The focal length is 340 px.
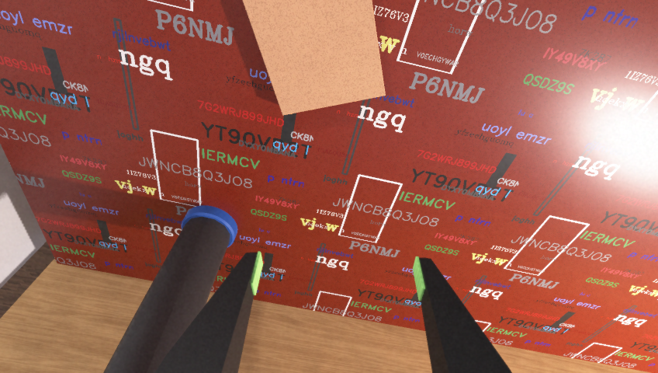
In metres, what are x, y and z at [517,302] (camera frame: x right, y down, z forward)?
(0.365, 0.225, 0.652)

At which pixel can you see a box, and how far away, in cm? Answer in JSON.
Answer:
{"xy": [318, 51], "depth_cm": 36.4}

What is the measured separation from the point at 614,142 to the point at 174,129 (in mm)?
581

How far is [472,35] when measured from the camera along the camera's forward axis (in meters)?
0.36

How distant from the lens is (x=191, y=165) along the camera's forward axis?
50.2 cm

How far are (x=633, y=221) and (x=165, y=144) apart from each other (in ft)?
2.31

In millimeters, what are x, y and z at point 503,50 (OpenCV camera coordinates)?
(193, -150, 372)

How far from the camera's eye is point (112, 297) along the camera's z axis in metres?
0.66

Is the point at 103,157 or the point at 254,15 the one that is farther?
the point at 103,157

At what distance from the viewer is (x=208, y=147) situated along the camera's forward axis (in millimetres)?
480

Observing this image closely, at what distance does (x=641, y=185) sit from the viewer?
0.47 m

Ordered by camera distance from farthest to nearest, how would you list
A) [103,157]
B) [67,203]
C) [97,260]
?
[97,260] > [67,203] > [103,157]

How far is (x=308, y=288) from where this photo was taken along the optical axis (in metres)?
0.67

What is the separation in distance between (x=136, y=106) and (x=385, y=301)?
55.5cm

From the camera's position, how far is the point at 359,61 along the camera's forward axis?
0.37m

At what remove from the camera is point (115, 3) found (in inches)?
14.61

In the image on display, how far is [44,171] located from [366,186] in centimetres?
50.7

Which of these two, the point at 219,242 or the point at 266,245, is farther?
the point at 266,245
